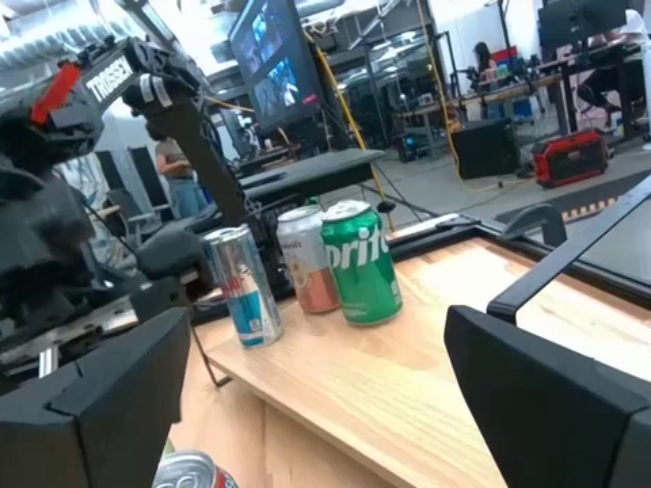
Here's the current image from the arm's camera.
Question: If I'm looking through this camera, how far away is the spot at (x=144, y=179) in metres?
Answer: 4.31 m, roughly.

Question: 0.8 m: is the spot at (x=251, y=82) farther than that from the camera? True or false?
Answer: true

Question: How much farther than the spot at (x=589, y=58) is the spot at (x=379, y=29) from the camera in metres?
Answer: Roughly 0.86 m.

